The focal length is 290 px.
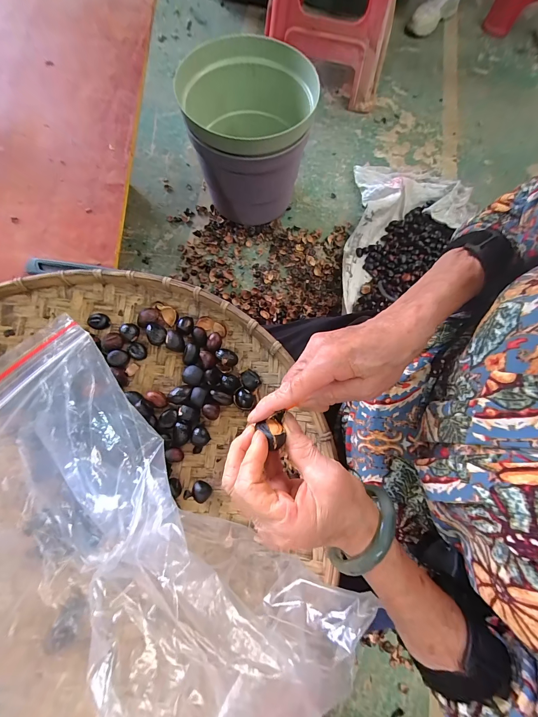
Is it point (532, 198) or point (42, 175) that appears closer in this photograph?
point (532, 198)

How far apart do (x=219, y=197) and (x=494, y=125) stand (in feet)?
3.37

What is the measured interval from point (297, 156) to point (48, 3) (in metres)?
0.49

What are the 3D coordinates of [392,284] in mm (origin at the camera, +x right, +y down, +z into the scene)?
(340, -205, 801)

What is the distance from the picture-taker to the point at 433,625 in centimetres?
20.4

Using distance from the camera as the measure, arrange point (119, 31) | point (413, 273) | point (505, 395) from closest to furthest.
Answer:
point (505, 395)
point (119, 31)
point (413, 273)

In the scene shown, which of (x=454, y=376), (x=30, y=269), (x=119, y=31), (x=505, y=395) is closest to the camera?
(x=505, y=395)

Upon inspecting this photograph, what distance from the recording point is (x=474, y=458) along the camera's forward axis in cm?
18.8

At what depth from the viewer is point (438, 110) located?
1.00 metres

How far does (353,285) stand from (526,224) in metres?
0.57

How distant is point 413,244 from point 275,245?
395 mm

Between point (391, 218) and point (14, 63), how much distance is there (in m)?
0.87

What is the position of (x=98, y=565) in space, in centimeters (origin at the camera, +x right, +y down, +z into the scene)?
(-11.5, 14.0, 19.6)

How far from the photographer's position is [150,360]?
36.5 cm

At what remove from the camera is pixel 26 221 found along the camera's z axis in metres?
0.42

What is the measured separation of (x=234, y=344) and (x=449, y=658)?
0.33 m

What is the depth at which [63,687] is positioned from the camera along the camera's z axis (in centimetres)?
17.8

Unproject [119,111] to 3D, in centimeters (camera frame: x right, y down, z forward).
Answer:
(-24.3, -40.2, 47.3)

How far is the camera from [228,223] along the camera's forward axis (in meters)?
0.85

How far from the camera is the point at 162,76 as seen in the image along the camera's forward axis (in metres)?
1.00

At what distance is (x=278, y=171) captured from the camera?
26.74 inches

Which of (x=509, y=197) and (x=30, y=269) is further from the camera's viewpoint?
(x=30, y=269)

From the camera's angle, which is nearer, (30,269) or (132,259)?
(30,269)
